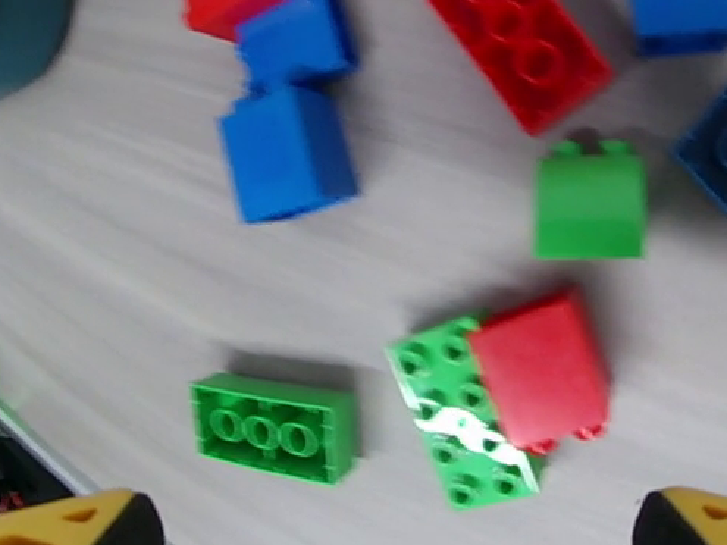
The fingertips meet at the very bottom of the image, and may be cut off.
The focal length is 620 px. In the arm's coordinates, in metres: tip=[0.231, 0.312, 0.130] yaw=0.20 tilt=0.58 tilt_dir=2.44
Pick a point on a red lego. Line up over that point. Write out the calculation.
Red lego: pixel (545, 373)
Spot straight below the gripper: (534, 388)
Offset right in the picture ≈ 0.003 m
Offset up in the picture ≈ 0.005 m
Picture right, in the arm's axes = (cos(yaw), sin(yaw)) = (cos(0.20), sin(0.20)) = (0.980, 0.199)
Picture up, in the arm's axes = (-sin(yaw), cos(yaw)) = (-0.199, 0.980)
Move = offset right × picture right + offset up × picture up = 0.003 × (0.980, 0.199) + 0.005 × (-0.199, 0.980) = (0.002, 0.005) m
Target = tip + move = (0.231, 0.312) + (0.002, 0.005) = (0.233, 0.317) m
Length of the move = √(0.002² + 0.005²) = 0.005 m
Lined up already (within 0.02 m)? 0.005 < 0.02, so yes
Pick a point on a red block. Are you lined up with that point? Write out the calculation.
Red block: pixel (529, 47)
Spot straight below the gripper: (534, 388)
Offset right in the picture ≈ -0.002 m
Offset up in the picture ≈ 0.098 m
Picture right, in the arm's axes = (cos(yaw), sin(yaw)) = (cos(0.20), sin(0.20)) = (0.980, 0.199)
Picture up, in the arm's axes = (-sin(yaw), cos(yaw)) = (-0.199, 0.980)
Move = offset right × picture right + offset up × picture up = -0.002 × (0.980, 0.199) + 0.098 × (-0.199, 0.980) = (-0.021, 0.096) m
Target = tip + move = (0.231, 0.312) + (-0.021, 0.096) = (0.210, 0.408) m
Length of the move = √((-0.021)² + 0.096²) = 0.098 m
Lined up (within 0.02 m)? 0.098 ≥ 0.02, so no
